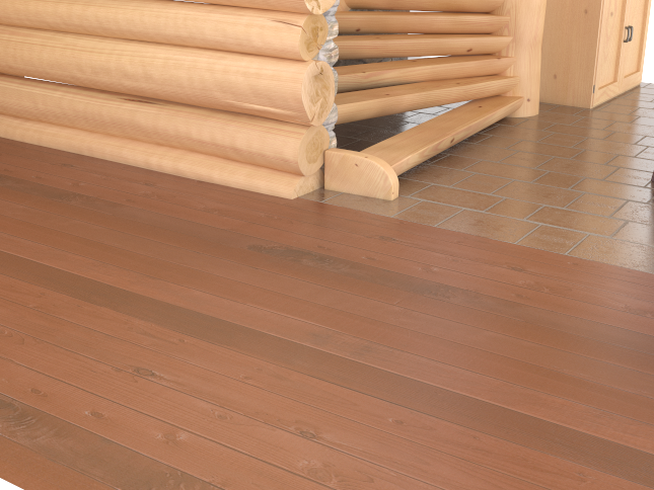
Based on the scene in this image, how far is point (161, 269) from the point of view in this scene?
468cm

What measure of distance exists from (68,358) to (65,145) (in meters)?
3.50

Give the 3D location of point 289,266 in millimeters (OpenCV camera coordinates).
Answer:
(-195, 114, 4737)

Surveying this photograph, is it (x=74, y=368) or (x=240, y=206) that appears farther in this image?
(x=240, y=206)

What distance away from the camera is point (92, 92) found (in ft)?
22.4

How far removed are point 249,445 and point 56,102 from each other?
179 inches

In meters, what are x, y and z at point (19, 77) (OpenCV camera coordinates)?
(-2.46, -1.35, 7.29)

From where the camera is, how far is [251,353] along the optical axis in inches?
150

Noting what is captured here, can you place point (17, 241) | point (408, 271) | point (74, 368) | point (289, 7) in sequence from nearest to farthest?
point (74, 368)
point (408, 271)
point (17, 241)
point (289, 7)

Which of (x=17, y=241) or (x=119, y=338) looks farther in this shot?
(x=17, y=241)

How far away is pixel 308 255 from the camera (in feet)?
16.0

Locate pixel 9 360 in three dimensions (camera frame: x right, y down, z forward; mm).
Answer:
(-1286, 470, 3736)

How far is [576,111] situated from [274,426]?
6.29m

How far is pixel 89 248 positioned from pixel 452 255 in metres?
1.98

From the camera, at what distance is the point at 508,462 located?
3.06 m

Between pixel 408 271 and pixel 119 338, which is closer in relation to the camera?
pixel 119 338

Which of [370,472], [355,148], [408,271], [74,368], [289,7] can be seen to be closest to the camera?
[370,472]

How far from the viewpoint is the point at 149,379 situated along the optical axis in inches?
142

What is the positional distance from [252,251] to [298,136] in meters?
1.13

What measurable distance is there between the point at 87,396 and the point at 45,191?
2779 millimetres

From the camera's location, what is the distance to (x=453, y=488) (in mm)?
2926

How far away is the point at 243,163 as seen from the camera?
20.1 ft

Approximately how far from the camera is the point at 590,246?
507 cm
